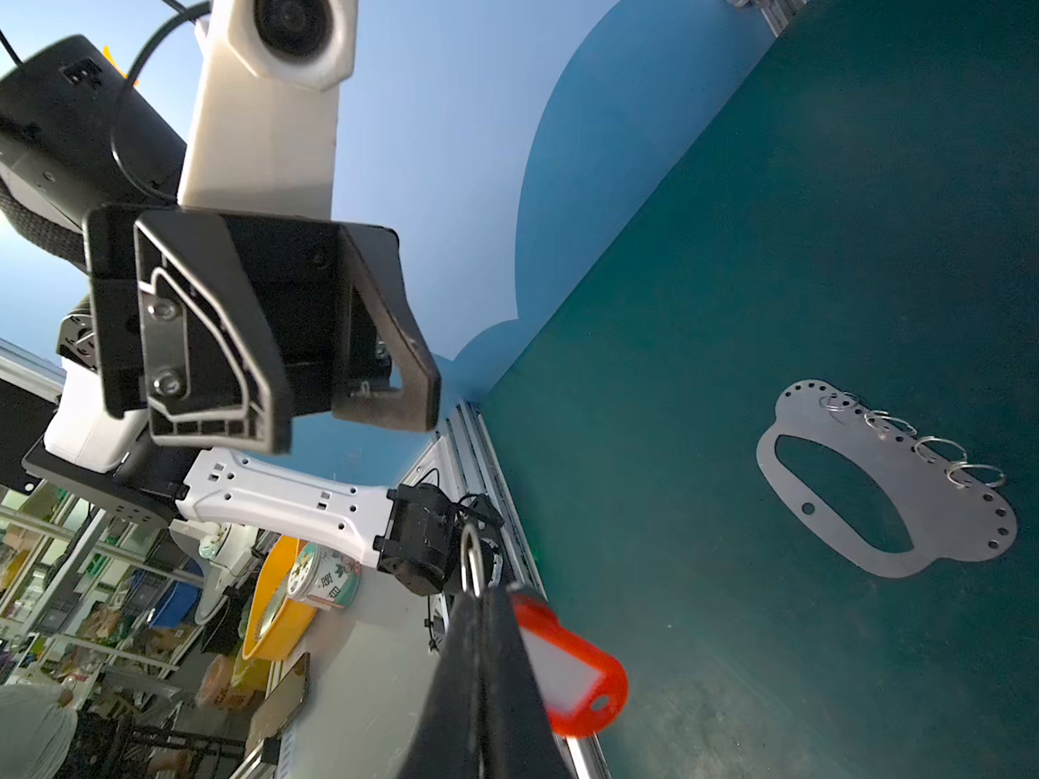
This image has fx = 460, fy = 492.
**Question:** With the gripper opened to 4cm, will the grey holed plate fit between the fingers?
**Answer:** no

**Question:** Please report the distance between the lens and the grey holed plate.
**Answer:** 26.8cm

